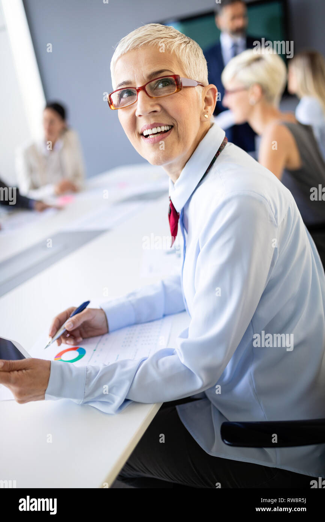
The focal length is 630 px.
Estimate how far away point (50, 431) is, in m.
0.920
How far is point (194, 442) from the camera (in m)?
1.059
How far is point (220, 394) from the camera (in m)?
1.035
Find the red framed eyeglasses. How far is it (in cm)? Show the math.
Location: (150, 89)
Opposite edges: (107, 101), (199, 81)
Apparent size = sqrt((199 - 107)^2 + (101 - 81)^2) = 94 px
Real size: about 15.1 cm
Depth = focal length * real size / apparent size = 630 * 15.1 / 94 = 101.2 cm
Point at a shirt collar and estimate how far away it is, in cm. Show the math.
Location: (195, 167)
Opposite edges: (173, 204), (219, 127)
Apparent size = sqrt((219 - 173)^2 + (204 - 127)^2) = 90 px
Real size: about 14.8 cm
Depth = focal length * real size / apparent size = 630 * 14.8 / 90 = 103.6 cm
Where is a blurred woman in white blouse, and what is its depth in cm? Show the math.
Location: (51, 159)
Opposite edges: (41, 197), (62, 106)
Apparent size = sqrt((62 - 41)^2 + (197 - 106)^2) = 93 px
Real size: about 46.4 cm
Depth = focal length * real size / apparent size = 630 * 46.4 / 93 = 314.3 cm
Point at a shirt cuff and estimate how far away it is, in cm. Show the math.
Location: (65, 381)
Opposite edges: (51, 400), (78, 366)
Apparent size = sqrt((78 - 51)^2 + (400 - 366)^2) = 43 px
Real size: about 6.4 cm
Depth = focal length * real size / apparent size = 630 * 6.4 / 43 = 93.8 cm
